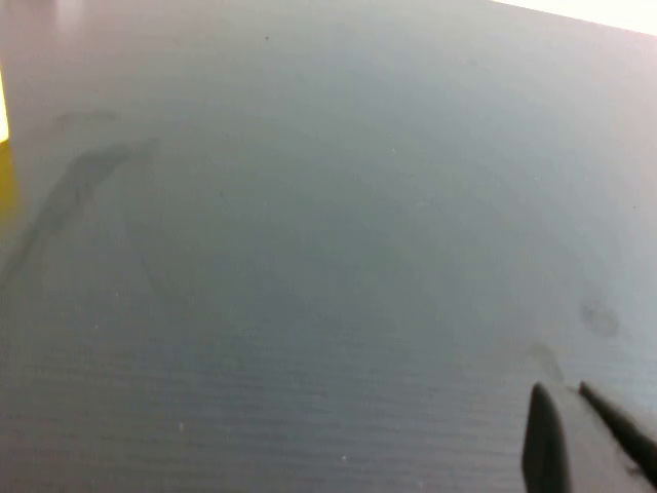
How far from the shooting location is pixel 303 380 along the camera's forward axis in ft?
0.645

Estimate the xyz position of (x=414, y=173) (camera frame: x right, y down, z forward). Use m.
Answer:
(0.045, -0.039, 0.300)

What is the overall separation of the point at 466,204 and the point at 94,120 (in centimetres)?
17.3

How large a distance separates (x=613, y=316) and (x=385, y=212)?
0.101m

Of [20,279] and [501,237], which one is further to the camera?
[501,237]

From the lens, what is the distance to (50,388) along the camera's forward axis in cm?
17.6

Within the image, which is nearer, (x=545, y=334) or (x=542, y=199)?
(x=545, y=334)

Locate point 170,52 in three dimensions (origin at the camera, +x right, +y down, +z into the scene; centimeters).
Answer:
(-8.2, -11.1, 34.5)

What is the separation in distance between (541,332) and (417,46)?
0.814ft

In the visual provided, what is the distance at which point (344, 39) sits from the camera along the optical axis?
0.406 m

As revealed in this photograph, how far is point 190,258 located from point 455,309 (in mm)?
101

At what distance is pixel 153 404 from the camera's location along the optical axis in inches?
7.08

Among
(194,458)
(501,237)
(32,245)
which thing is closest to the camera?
(194,458)

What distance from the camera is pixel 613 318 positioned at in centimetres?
25.0

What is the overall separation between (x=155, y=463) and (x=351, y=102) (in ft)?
0.765

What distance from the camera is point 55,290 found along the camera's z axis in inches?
7.93

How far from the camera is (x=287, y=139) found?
0.302 meters

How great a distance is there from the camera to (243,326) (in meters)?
0.207

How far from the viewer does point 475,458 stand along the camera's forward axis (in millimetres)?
188

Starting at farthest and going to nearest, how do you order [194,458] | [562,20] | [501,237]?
[562,20] > [501,237] > [194,458]

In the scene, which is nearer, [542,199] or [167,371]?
[167,371]

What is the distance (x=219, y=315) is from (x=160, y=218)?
0.054 meters

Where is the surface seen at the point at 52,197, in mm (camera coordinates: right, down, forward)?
(-100, -21, 234)
